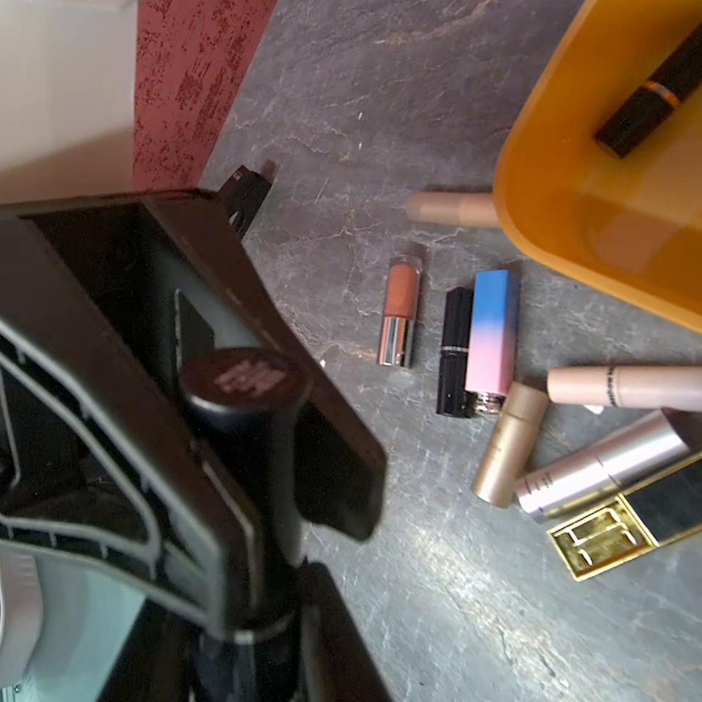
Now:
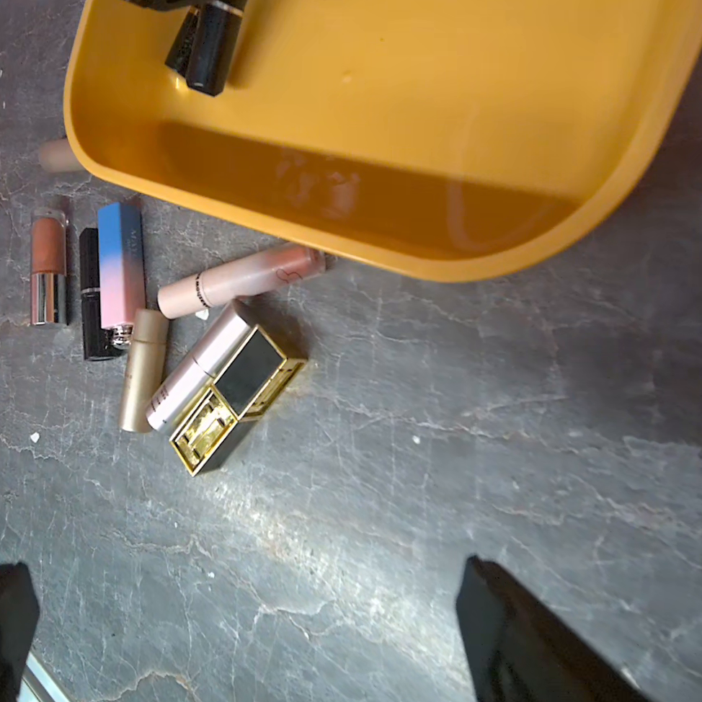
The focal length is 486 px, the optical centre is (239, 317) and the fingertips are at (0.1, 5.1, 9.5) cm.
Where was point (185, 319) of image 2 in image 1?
[569, 407]
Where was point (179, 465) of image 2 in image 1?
[540, 556]
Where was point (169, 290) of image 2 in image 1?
[563, 376]
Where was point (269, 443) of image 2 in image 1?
[678, 578]
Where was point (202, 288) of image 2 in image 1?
[616, 386]
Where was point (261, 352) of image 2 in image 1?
[701, 482]
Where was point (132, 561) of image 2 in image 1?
[457, 625]
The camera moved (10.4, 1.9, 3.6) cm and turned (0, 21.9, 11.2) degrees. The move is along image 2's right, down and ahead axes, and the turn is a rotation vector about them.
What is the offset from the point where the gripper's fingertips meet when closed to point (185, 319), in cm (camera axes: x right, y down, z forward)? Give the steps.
Same point in image 1: (569, 407)
Lens distortion: small
With the camera's turn undone = (569, 407) rotated by (0, -21.9, -11.2) degrees = (354, 354)
Disparity in x = 354 − 185 = 169 px
Pixels from centre = 354 − 239 = 115 px
Depth = (focal length × move right − pixels from centre × move ahead) ÷ disparity = (486 × 10.4 − 115 × 3.6) ÷ 169 = (5054.4 − 414) ÷ 169 = 4640.4 ÷ 169 = 27.5 cm
Right of the camera = (x − centre x) × depth ÷ focal length = (185 − 239) × 27.5 ÷ 486 = -3.1 cm
Down from the camera = (y − centre y) × depth ÷ focal length = (319 − 317) × 27.5 ÷ 486 = 0.1 cm
From the fingertips = (right, down, depth) − fingertips = (-3.1, 0.1, 27.5) − (0.1, 5.1, 9.5) = (-3.2, -5.0, 18.0) cm
Is that point where the fingertips would close? no
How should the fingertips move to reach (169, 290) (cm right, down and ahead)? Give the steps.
Same point in image 1: (563, 376)
Lens distortion: small
With the camera's turn undone = (563, 376) rotated by (0, -21.9, -11.2) degrees = (346, 329)
Disparity in x = 346 − 169 = 177 px
Pixels from centre = 346 − 239 = 107 px
Depth = (focal length × move right − pixels from centre × move ahead) ÷ disparity = (486 × 10.4 − 107 × 3.6) ÷ 177 = (5054.4 − 385.2) ÷ 177 = 4669.2 ÷ 177 = 26.4 cm
Right of the camera = (x − centre x) × depth ÷ focal length = (169 − 239) × 26.4 ÷ 486 = -3.8 cm
Down from the camera = (y − centre y) × depth ÷ focal length = (290 − 317) × 26.4 ÷ 486 = -1.5 cm
From the fingertips = (right, down, depth) − fingertips = (-3.8, -1.5, 26.4) − (0.1, 5.1, 9.5) = (-3.9, -6.6, 16.9) cm
Is that point where the fingertips would close? no
